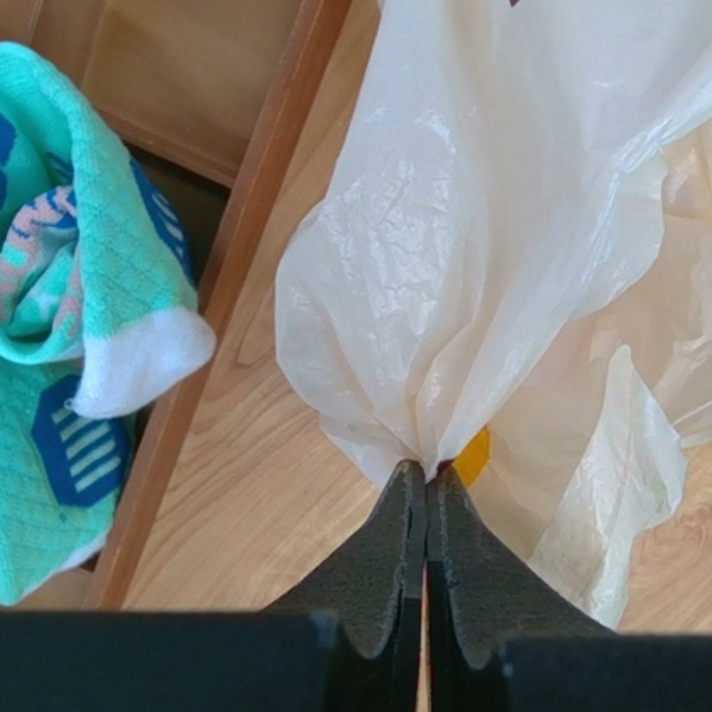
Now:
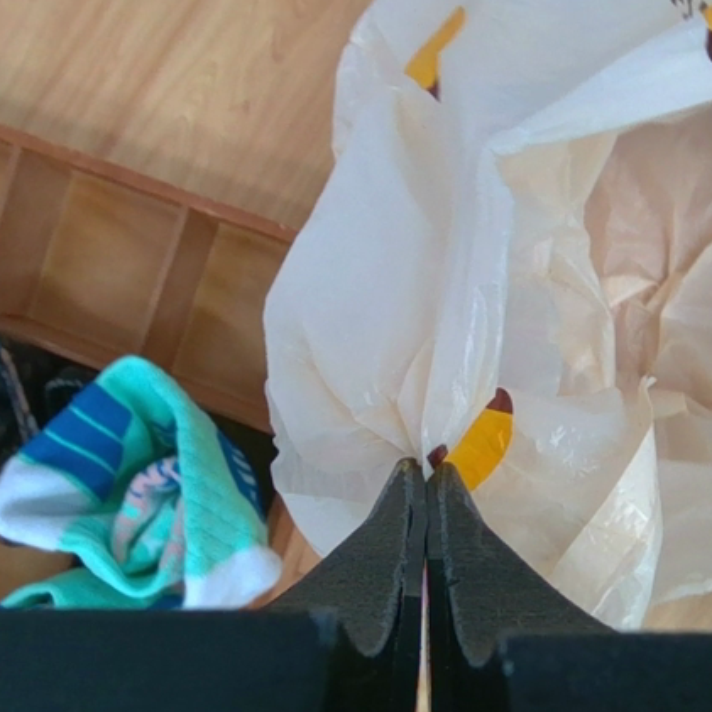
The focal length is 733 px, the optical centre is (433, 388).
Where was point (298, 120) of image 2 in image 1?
out of view
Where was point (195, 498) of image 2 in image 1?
[96, 233]
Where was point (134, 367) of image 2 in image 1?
[15, 59]
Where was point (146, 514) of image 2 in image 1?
[36, 262]
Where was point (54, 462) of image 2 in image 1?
out of view
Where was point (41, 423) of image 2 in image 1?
out of view
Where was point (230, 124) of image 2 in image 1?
out of view
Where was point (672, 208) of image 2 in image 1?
out of view
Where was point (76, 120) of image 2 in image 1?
out of view
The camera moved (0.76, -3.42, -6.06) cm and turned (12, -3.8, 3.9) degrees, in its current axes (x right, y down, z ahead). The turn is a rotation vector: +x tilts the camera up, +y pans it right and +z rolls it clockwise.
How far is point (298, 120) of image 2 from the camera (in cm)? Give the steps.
In image 1: out of view, so can't triangulate
Estimated depth ~ 37.4 cm
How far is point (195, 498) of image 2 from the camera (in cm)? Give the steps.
In image 1: (96, 233)
Lens distortion: small
Corrected for the turn = (96, 233) rotated by (-12, 3.8, -3.9) degrees = (155, 411)
Parallax in y = 411 - 498 = -87 px
Pixels from centre = 411 - 388 = 23 px
Depth = (focal length * move down - pixels from centre * move ahead) / parallax = (733 * (-3.42) - 23 * (-6.06)) / (-87) = (-2506.86 - (-139.38)) / (-87) = -2367.48 / (-87) = 27.2 cm
